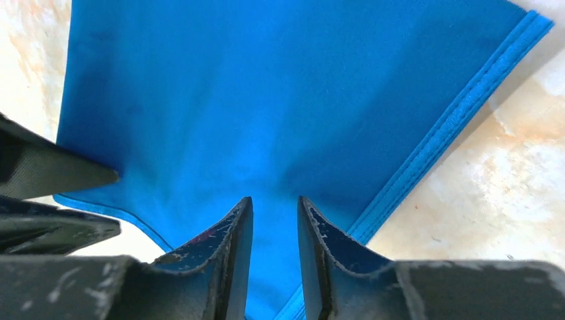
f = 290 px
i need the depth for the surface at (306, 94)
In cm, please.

Approximately 14.9 centimeters.

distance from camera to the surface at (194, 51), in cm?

Approximately 17.7 centimeters.

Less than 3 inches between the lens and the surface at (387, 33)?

No.

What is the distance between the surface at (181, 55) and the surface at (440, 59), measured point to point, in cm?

Approximately 14.8 centimeters.

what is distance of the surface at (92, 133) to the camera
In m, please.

Approximately 0.233 meters.

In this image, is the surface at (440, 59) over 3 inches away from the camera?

Yes.

